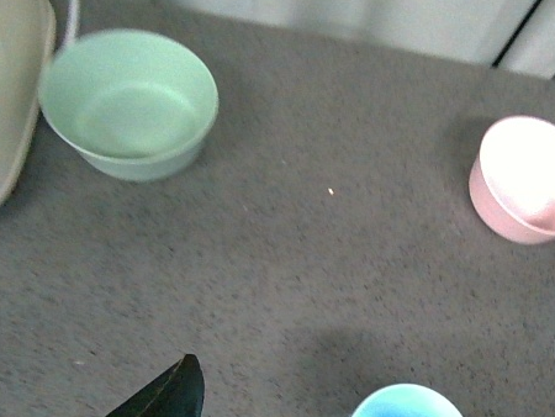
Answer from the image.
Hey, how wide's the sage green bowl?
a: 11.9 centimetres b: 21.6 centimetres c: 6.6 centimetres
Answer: a
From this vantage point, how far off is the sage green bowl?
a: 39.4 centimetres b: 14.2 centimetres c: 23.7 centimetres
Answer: a
